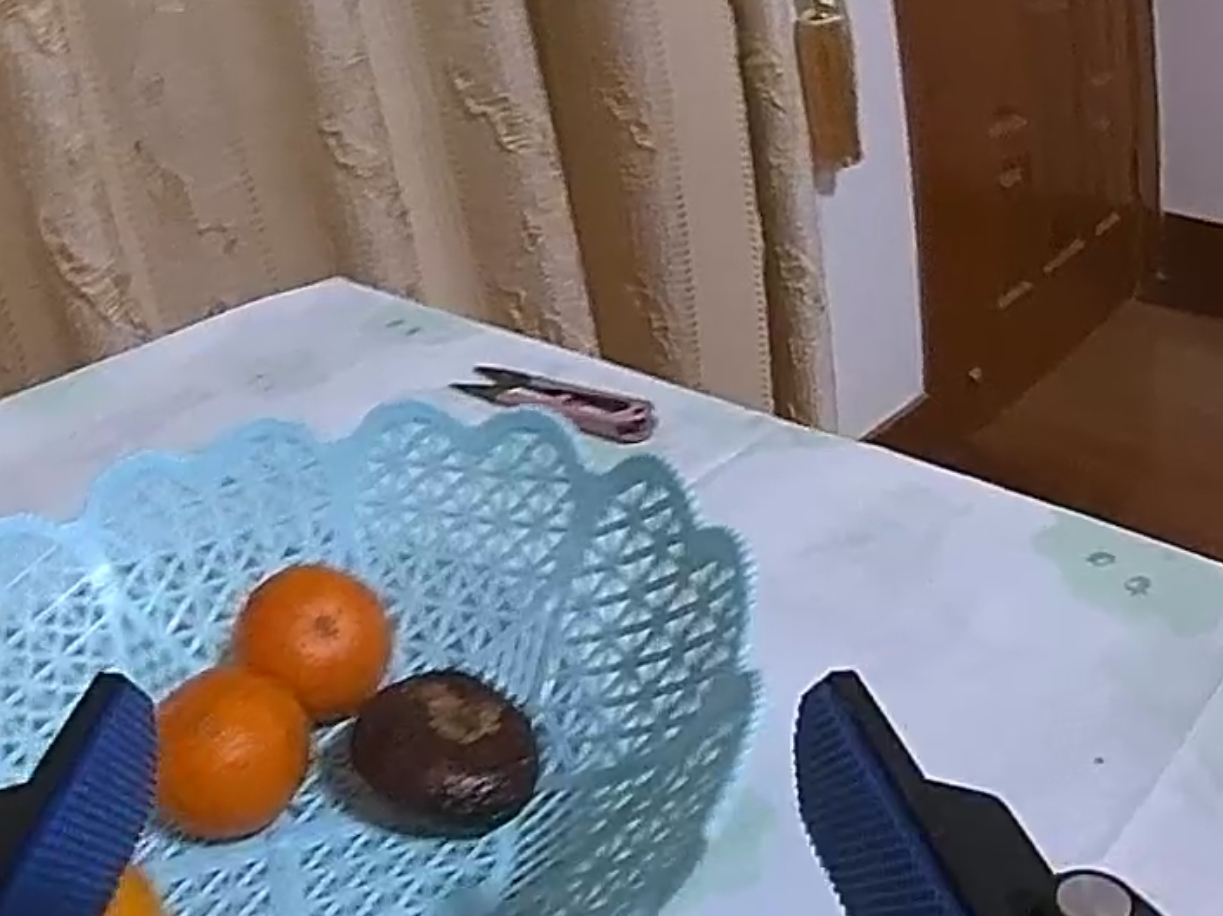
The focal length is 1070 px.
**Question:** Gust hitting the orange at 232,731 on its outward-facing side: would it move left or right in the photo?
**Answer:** right

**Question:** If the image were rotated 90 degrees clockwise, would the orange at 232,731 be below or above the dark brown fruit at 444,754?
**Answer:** above

